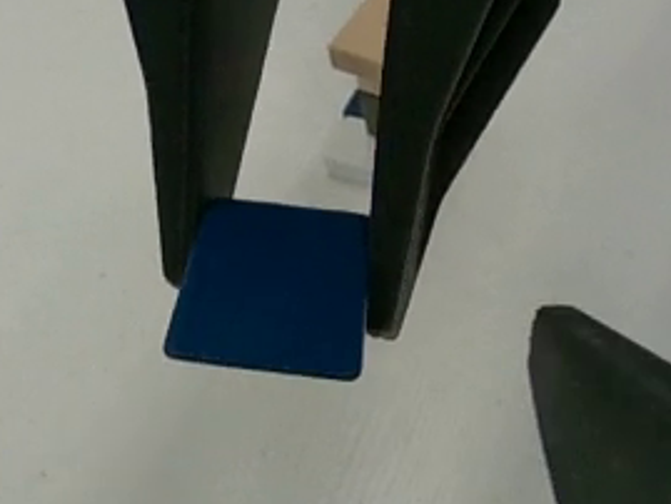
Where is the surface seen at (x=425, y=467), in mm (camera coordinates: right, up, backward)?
(36, -87, -397)

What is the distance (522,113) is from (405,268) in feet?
1.172

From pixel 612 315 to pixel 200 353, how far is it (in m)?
0.312

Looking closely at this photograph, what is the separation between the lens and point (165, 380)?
1.429ft

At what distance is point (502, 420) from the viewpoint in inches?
15.93

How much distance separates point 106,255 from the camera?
1.580 feet

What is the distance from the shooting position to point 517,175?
47.9 centimetres

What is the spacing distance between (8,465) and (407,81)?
0.338 meters

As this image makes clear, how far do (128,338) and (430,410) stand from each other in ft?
0.472

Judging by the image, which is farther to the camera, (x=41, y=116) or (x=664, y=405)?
(x=41, y=116)

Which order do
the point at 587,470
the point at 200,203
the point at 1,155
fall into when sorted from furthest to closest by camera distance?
the point at 1,155, the point at 200,203, the point at 587,470

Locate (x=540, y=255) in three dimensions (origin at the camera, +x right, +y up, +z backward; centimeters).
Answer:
(9.3, -0.1, -45.0)

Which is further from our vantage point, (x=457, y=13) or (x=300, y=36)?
(x=300, y=36)

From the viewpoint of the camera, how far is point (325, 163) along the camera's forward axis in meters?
0.495

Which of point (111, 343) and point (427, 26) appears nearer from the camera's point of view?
point (427, 26)

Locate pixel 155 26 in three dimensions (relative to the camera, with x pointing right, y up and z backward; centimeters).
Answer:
(-2.6, 3.3, -14.1)

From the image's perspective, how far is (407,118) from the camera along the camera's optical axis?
14.6cm

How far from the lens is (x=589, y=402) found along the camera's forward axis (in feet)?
0.413

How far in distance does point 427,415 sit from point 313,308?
0.263 meters

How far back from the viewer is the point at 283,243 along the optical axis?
0.547ft

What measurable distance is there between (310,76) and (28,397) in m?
0.229

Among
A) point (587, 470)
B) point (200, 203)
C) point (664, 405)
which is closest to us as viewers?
point (664, 405)

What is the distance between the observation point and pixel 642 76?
20.01 inches
